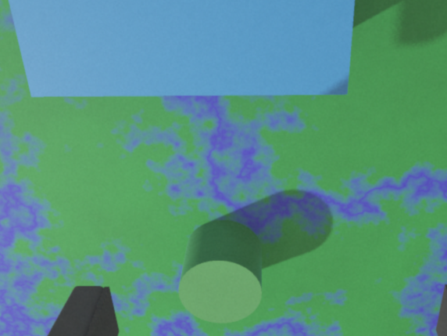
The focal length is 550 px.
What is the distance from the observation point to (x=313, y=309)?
0.245 meters

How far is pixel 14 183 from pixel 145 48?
106 mm

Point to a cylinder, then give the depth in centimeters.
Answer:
[222, 271], 20.4 centimeters

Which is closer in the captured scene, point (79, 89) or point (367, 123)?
point (79, 89)

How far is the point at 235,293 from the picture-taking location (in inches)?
8.21

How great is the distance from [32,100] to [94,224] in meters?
0.056

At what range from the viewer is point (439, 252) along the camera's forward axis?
0.225 metres

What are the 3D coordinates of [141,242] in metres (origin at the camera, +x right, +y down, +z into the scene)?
(-0.034, 0.031, 0.231)

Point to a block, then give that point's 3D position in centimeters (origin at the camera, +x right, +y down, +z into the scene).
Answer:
(183, 40), at (-1.0, -3.2, 14.0)

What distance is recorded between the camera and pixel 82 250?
0.772 feet

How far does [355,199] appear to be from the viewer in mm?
214

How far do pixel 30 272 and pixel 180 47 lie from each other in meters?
0.146

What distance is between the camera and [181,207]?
221 millimetres

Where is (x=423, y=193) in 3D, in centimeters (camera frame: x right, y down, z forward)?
(7.8, 1.0, 21.1)

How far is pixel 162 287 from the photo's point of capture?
24.3cm

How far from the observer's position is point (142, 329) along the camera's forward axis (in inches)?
10.11
